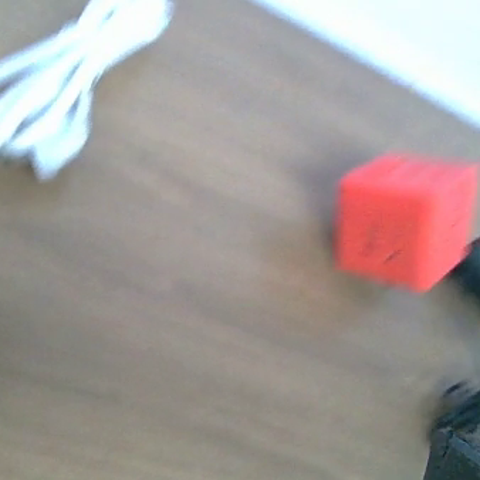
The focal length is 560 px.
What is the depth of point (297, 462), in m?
0.280
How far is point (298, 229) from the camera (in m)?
0.356
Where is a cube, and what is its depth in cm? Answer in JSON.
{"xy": [405, 205], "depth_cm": 30.1}
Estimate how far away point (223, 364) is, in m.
0.286
